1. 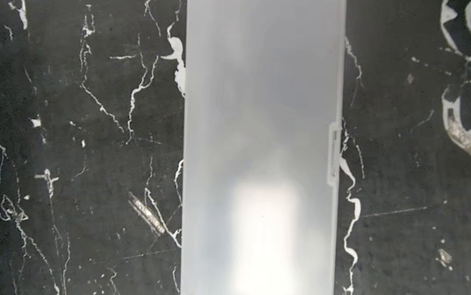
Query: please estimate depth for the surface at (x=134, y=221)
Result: Approximately 17.8 cm.
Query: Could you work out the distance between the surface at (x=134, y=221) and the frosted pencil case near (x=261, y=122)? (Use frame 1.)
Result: Approximately 9.1 cm.
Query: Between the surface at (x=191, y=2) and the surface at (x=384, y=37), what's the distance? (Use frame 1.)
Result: Approximately 10.4 cm.
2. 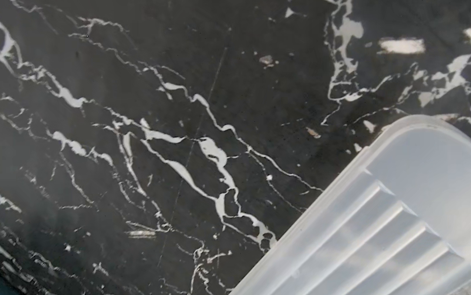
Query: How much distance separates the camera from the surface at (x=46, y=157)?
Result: Approximately 25.7 cm.
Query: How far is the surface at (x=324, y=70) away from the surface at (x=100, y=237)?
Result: Approximately 22.0 cm.
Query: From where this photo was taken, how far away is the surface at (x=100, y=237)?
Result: Approximately 26.0 cm.
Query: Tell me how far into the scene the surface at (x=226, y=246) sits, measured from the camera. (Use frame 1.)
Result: Approximately 15.8 cm.
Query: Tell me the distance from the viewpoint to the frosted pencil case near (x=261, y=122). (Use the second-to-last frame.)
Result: Approximately 15.5 cm.
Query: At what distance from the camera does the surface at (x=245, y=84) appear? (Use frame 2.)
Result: Approximately 16.4 cm.
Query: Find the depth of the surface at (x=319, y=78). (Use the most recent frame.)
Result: Approximately 14.5 cm.
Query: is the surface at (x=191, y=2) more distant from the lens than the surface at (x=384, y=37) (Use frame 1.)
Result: Yes.
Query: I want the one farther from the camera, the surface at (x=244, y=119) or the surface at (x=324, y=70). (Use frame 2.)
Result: The surface at (x=244, y=119).
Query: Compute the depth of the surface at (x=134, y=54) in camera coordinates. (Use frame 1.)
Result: Approximately 17.9 cm.
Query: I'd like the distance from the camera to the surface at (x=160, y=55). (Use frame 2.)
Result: Approximately 18.2 cm.
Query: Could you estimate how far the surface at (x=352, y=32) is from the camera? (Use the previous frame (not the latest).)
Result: Approximately 14.1 cm.
